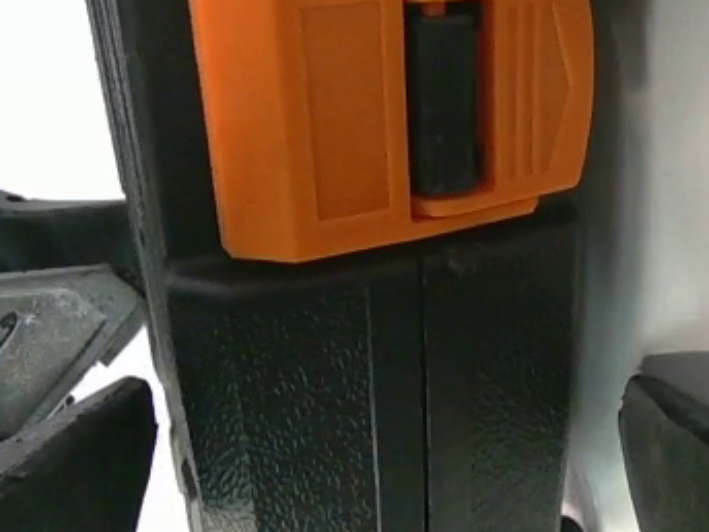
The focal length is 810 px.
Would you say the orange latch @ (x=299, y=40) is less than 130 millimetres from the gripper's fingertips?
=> yes
